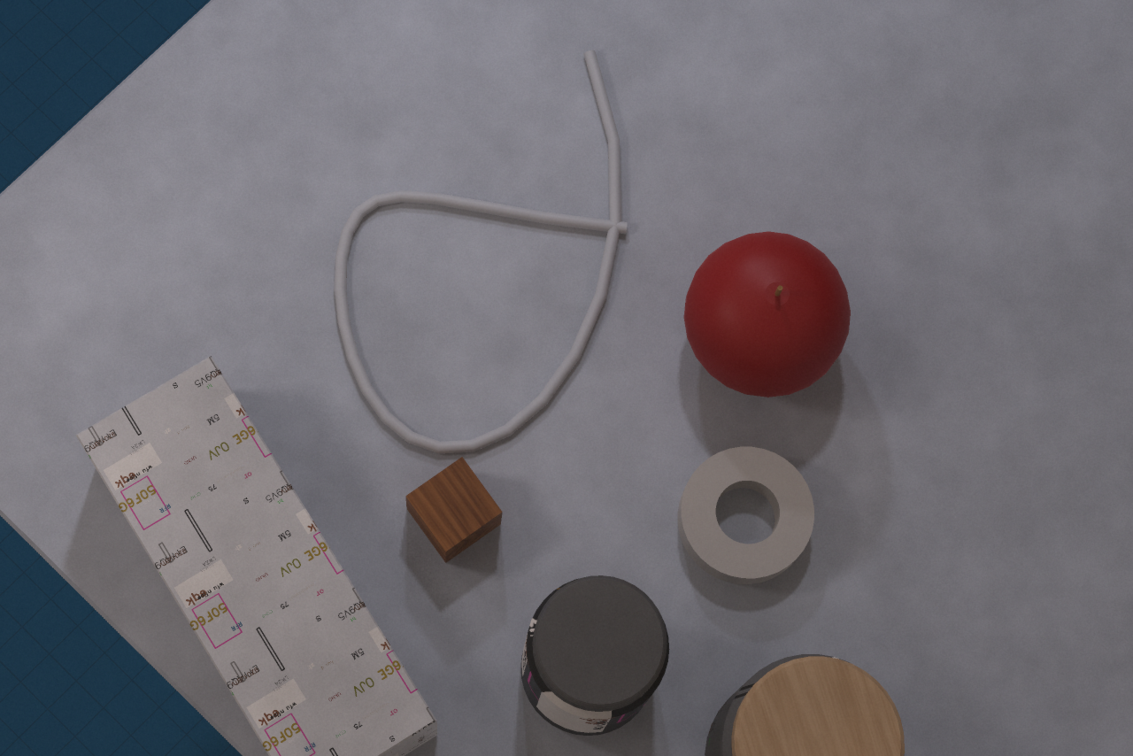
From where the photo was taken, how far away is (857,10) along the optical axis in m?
1.280

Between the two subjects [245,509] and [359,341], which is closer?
[245,509]

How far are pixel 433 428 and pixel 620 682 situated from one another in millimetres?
195

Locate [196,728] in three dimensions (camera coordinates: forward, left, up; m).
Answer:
(1.944, 0.298, -0.282)

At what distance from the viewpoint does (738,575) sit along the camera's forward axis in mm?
1185

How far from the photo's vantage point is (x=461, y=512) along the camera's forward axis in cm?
117.1

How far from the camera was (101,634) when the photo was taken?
195.8 centimetres

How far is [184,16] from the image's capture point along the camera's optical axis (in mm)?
2088

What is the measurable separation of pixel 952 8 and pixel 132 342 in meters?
0.466

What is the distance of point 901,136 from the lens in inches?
49.78

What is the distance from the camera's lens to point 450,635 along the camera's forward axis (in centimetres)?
119.0

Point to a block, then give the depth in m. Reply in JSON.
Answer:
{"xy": [453, 509], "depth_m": 1.171}

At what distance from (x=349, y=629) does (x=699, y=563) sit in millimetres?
187

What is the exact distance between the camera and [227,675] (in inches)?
43.66

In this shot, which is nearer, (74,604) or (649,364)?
(649,364)

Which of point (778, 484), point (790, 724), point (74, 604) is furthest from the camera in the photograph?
point (74, 604)

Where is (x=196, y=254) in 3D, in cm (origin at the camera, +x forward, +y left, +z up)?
(123.0, 18.9, 6.3)

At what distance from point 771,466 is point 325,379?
0.229 metres
